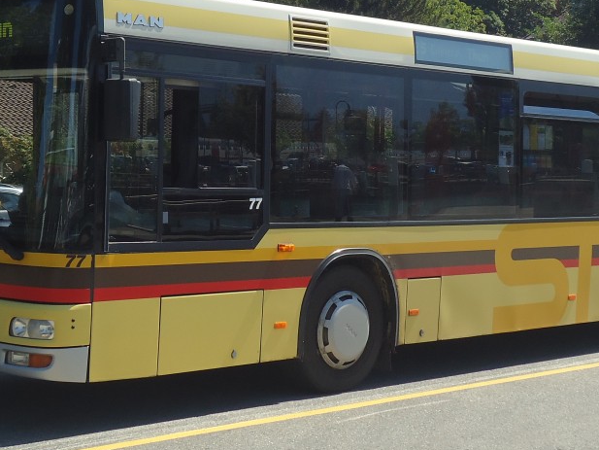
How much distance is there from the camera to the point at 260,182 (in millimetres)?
8400

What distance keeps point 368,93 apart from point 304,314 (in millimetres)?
1846

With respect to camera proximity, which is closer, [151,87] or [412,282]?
[151,87]

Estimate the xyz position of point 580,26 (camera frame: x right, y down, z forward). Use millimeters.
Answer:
(11632, -8198, 47508)

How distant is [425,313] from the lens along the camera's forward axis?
9.67 m

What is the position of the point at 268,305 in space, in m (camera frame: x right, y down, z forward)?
(-0.22, 0.58, 8.45)

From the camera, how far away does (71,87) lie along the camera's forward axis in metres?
7.37

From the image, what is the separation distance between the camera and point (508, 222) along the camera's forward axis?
10.4 meters

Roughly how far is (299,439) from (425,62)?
11.9 feet

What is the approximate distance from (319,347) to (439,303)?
134 cm

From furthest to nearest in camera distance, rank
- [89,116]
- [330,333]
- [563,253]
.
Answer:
1. [563,253]
2. [330,333]
3. [89,116]

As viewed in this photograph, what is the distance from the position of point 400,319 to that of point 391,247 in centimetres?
60

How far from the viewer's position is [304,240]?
28.5 ft

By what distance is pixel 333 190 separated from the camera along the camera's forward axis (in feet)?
29.3

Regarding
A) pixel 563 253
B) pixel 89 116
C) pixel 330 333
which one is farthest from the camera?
pixel 563 253

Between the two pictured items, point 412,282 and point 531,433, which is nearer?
point 531,433

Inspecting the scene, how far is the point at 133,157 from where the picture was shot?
760 cm

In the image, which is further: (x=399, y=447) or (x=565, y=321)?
(x=565, y=321)

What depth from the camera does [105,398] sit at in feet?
29.3

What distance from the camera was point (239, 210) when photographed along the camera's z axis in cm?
824

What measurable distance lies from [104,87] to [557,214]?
5.20 m

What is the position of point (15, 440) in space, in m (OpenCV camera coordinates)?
(-1.77, 1.34, 7.41)

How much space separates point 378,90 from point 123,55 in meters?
2.59
